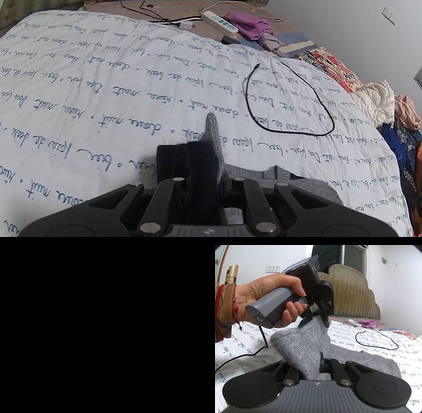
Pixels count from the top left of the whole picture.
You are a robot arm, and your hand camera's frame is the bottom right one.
What distance is the spot at pixel (251, 320) from the camera at? Reply in plain English. Looking through the camera, the spot at pixel (251, 320) is about 0.116 m away.
What distance is the spot at pixel (289, 267) from the camera at? Reply in plain English. Looking through the camera, the spot at pixel (289, 267) is about 0.175 m away.
What distance is the spot at pixel (342, 353) from the camera at? Reply in plain English. Looking through the camera, the spot at pixel (342, 353) is about 0.308 m away.
What distance is the spot at pixel (256, 262) from the camera at? Reply in plain English. Looking through the camera, the spot at pixel (256, 262) is about 0.728 m away.
What distance is the spot at pixel (243, 371) from the camera at? Reply in plain English. Looking through the camera, the spot at pixel (243, 371) is about 0.163 m away.
